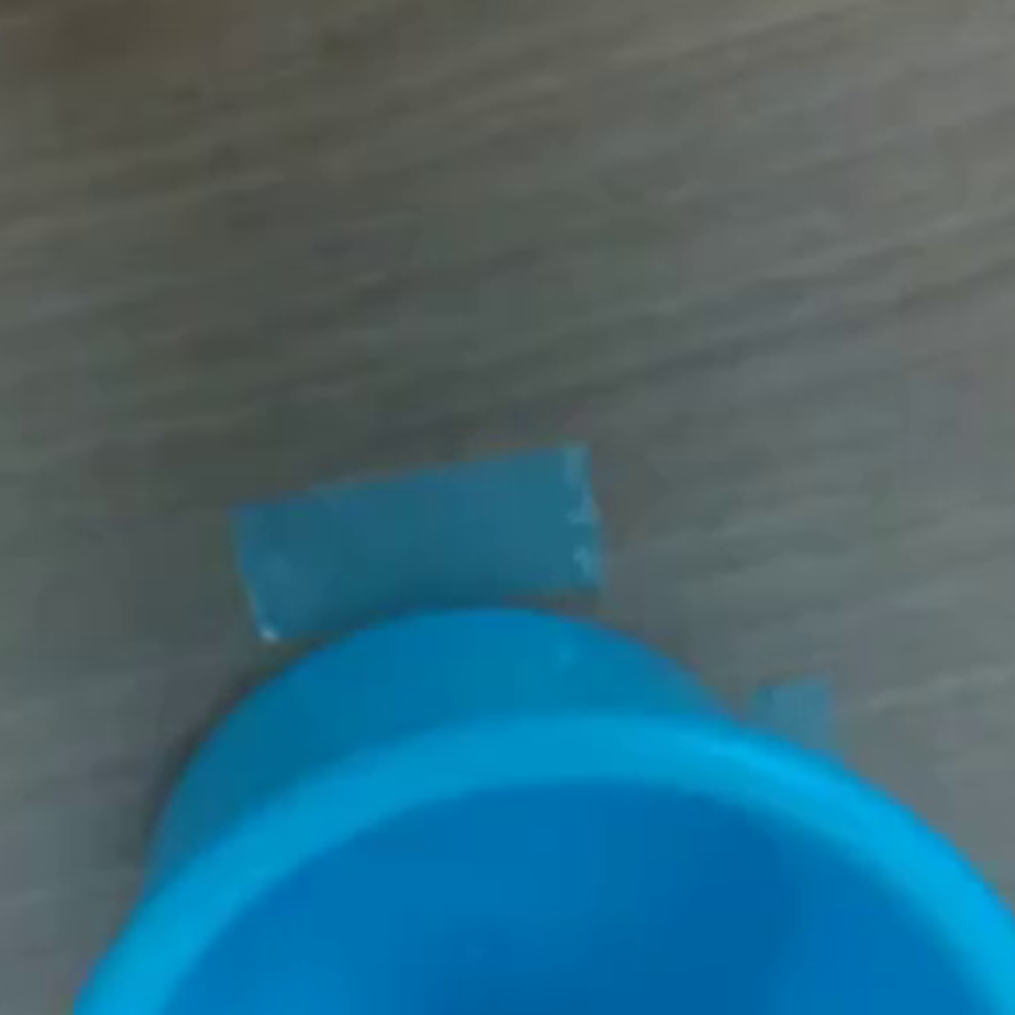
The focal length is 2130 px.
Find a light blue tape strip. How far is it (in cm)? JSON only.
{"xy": [488, 530], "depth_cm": 26.1}
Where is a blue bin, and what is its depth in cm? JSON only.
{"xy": [481, 876], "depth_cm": 26.8}
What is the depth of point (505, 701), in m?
0.20
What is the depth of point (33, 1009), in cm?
27.3
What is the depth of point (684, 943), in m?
0.27
